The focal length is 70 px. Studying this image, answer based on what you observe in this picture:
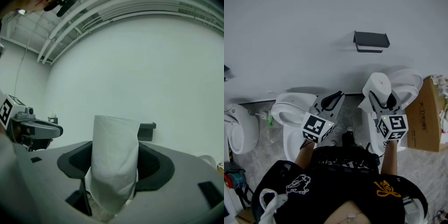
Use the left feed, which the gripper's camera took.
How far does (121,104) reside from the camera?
1.450 ft

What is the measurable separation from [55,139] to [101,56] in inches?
54.62

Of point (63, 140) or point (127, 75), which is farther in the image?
point (63, 140)

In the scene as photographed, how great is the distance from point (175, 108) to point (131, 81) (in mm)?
329

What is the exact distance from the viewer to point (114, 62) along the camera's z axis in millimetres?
481

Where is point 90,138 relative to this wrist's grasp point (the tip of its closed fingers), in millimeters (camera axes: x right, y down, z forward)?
(-184, 180, 433)

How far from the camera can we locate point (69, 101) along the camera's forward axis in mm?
713

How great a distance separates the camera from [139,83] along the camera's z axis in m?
0.394

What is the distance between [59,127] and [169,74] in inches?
24.17

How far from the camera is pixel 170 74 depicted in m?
0.307

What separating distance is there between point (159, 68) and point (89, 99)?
0.592 meters

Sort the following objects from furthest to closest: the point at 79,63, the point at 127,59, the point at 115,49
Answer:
the point at 79,63, the point at 115,49, the point at 127,59

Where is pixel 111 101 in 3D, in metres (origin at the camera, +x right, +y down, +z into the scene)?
(-0.005, -0.078, 0.473)

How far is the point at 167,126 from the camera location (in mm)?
316

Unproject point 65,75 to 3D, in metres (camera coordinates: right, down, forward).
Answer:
(-0.748, -0.572, 0.840)

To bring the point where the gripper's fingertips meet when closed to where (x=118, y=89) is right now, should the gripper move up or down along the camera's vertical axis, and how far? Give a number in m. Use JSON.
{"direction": "up", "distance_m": 0.214}

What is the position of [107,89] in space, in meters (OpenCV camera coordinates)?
(-0.039, -0.171, 0.495)

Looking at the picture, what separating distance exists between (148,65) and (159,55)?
0.148 metres

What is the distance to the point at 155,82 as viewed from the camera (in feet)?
1.156

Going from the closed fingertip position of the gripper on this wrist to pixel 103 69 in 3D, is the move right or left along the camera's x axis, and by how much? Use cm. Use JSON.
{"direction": "left", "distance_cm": 7.3}

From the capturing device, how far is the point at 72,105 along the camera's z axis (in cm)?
67.4

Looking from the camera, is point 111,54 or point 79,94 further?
point 79,94

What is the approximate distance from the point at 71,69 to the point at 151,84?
3.390 feet

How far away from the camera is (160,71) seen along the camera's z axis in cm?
33.6

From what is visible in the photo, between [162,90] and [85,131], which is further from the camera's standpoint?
[85,131]

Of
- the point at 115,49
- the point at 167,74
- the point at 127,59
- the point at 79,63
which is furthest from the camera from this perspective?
the point at 79,63

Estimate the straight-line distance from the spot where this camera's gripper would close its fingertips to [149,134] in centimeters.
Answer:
33.8
